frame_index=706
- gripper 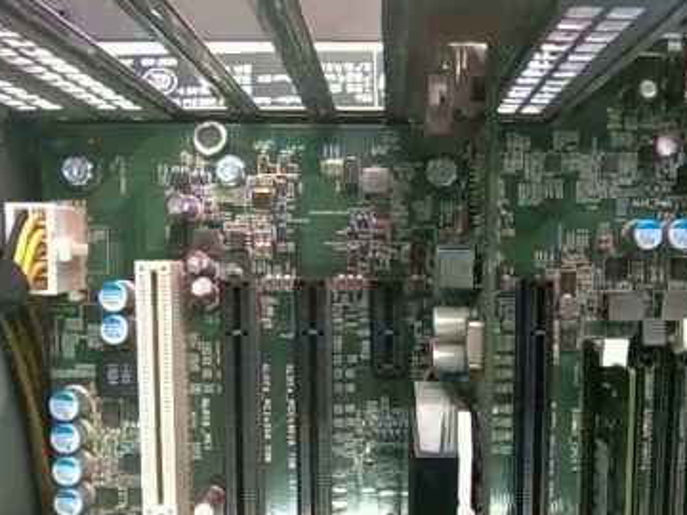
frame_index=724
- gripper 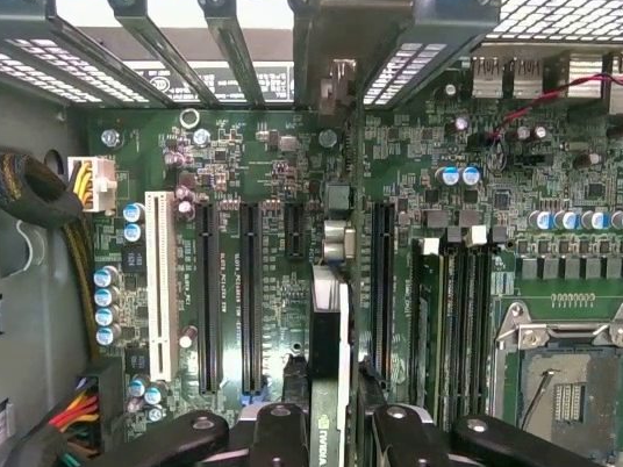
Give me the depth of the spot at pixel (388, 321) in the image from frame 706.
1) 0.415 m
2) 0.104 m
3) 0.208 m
3) 0.208 m

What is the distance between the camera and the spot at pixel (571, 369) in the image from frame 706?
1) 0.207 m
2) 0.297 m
1) 0.207 m

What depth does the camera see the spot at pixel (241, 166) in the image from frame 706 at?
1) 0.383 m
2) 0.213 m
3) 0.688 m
2) 0.213 m

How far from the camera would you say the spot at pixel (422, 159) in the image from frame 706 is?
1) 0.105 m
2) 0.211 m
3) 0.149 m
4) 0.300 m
2) 0.211 m

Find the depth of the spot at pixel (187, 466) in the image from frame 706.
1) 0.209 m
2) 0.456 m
1) 0.209 m

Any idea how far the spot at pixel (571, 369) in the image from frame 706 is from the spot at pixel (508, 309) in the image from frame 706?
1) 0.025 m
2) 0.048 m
1) 0.025 m

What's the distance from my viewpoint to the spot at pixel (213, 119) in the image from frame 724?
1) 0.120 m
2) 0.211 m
2) 0.211 m

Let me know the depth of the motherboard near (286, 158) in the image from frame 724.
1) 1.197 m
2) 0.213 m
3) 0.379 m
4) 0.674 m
2) 0.213 m

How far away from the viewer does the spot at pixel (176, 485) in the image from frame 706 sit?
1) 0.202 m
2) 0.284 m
1) 0.202 m

